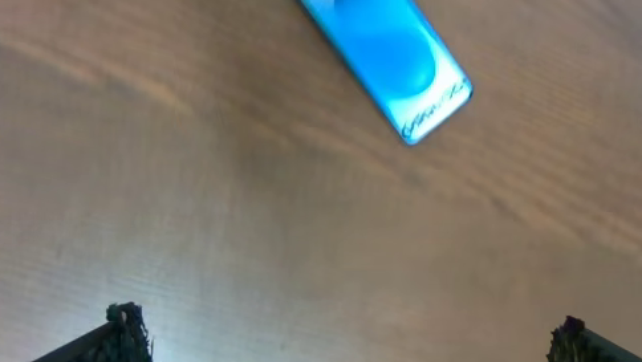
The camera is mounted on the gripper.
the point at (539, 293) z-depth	35.3 cm
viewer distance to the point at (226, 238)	29.9 cm
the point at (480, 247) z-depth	34.4 cm
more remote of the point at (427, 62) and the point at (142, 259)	The point at (427, 62)
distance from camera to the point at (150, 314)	28.4 cm
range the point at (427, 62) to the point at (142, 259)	24.9 cm
